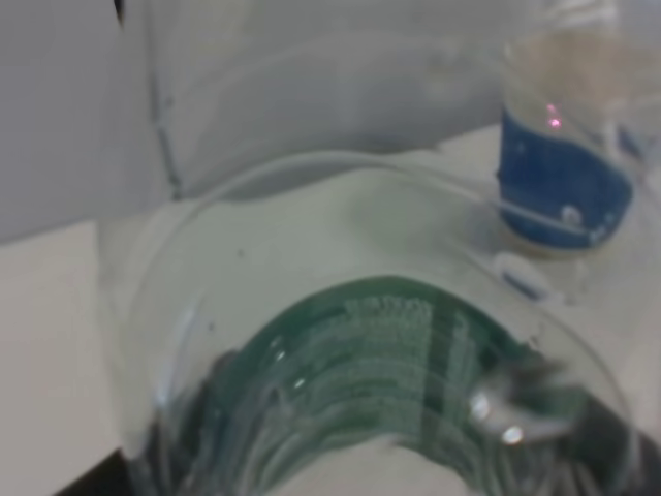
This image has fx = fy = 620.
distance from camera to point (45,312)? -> 262 millimeters.
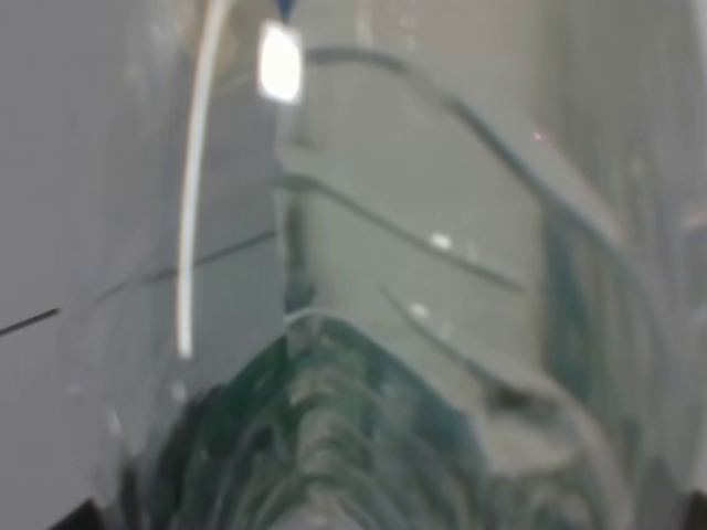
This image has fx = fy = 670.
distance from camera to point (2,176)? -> 370 millimeters.
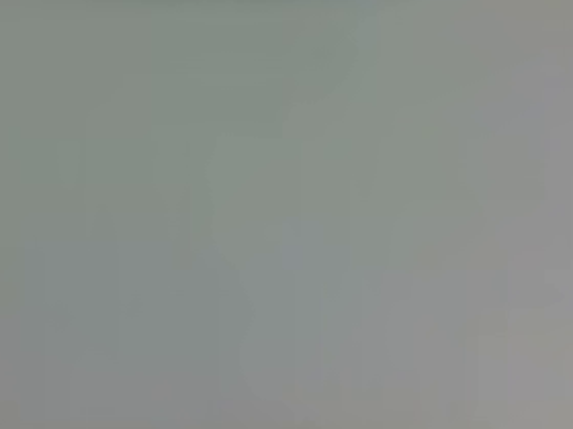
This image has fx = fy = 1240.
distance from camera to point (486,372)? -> 361 millimeters.
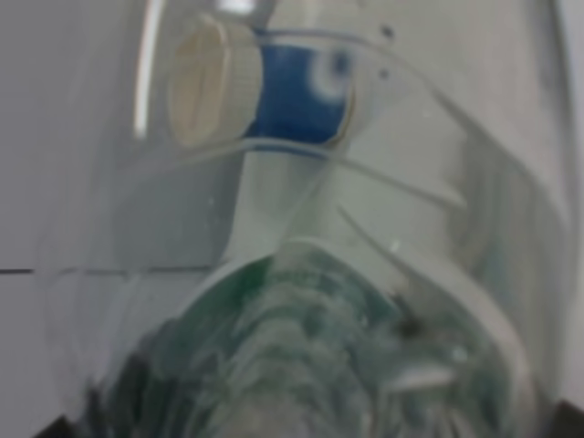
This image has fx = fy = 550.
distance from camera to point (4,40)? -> 351 millimeters.
